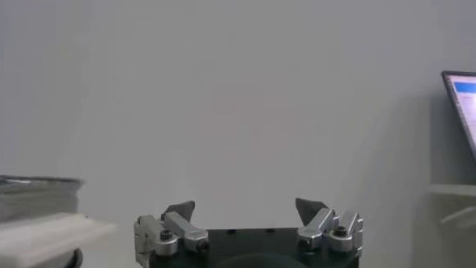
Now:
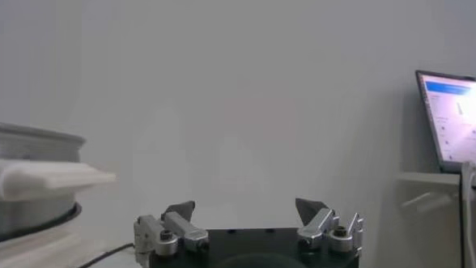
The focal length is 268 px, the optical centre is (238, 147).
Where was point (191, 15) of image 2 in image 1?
[197, 31]
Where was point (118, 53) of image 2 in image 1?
[124, 75]
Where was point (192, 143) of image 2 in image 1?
[204, 164]
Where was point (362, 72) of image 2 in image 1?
[382, 77]
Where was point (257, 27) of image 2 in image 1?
[267, 37]
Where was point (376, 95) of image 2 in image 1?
[399, 101]
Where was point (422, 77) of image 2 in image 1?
[450, 78]
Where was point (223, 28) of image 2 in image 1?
[230, 42]
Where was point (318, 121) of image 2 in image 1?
[338, 133]
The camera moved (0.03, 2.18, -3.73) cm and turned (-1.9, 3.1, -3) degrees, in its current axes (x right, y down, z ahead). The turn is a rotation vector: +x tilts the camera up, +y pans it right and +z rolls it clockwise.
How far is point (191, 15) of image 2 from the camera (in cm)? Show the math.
Same point in image 1: (197, 31)
Lens distortion: small
With the camera's turn undone = (197, 31) rotated by (1.9, -3.1, 3) degrees = (188, 17)
Shift in x = 188 − 191 = -3 px, too small to triangulate
Depth by eye ≈ 61.3 cm
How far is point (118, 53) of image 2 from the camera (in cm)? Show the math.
Same point in image 1: (124, 75)
Lens distortion: small
With the camera's turn undone = (124, 75) rotated by (1.9, -3.1, 3) degrees = (110, 57)
Shift in x = 110 − 118 = -8 px, too small to triangulate
Depth by eye ≈ 58.4 cm
